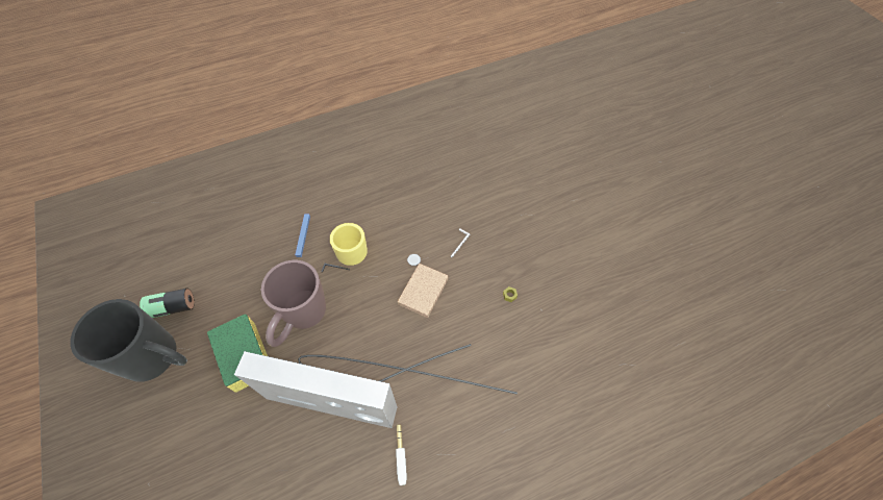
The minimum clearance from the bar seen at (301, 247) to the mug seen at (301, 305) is 0.059 m.
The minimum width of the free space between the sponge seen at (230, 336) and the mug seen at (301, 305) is 0.014 m.
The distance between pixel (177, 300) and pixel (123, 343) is 0.091 m.
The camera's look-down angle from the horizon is 59 deg.
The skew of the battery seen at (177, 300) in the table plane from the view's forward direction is 76 deg.
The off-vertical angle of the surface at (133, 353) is 1 deg.
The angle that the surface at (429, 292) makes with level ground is 0 deg.
